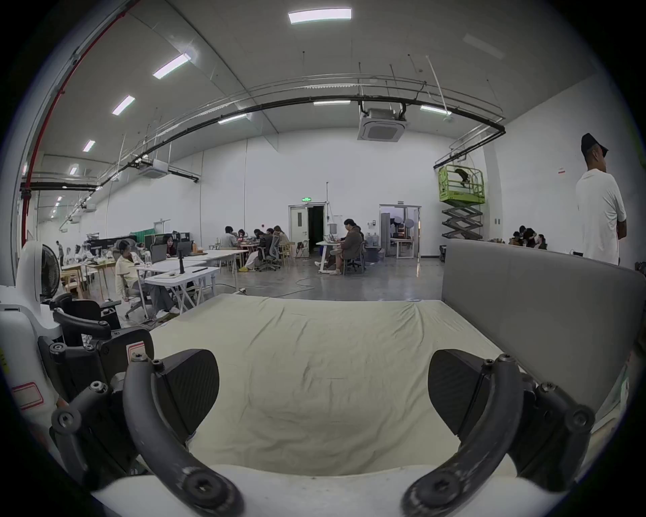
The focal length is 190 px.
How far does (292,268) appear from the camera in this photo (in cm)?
539.9

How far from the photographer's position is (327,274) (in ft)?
15.389

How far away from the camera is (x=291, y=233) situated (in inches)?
292.29

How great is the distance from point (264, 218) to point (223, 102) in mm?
4653

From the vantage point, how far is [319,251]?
7.622 m

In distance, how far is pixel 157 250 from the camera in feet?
6.259

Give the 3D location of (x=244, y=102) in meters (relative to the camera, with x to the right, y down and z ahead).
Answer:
(-2.251, -4.488, 3.972)

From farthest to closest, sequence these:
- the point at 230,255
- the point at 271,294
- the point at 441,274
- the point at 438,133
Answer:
1. the point at 438,133
2. the point at 441,274
3. the point at 271,294
4. the point at 230,255

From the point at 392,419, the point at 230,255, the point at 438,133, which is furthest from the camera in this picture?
the point at 438,133

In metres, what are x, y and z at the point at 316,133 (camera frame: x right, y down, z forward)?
(-0.266, -5.127, 6.742)

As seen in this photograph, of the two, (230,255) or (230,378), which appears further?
(230,255)

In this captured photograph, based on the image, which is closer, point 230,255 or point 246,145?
point 230,255

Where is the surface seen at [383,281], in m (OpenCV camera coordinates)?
(1.322, 0.491, 4.038)

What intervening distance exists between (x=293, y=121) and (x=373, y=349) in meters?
7.786

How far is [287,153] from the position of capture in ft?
22.893

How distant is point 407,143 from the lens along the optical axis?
6.408 m

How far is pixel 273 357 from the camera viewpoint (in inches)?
30.80

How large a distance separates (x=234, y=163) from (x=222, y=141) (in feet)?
4.164

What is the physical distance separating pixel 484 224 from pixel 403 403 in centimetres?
757.0

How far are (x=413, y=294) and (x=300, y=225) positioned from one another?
17.339ft

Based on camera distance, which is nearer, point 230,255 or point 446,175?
point 230,255

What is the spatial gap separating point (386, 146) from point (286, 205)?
4.667 meters

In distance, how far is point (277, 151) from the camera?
6.992 meters
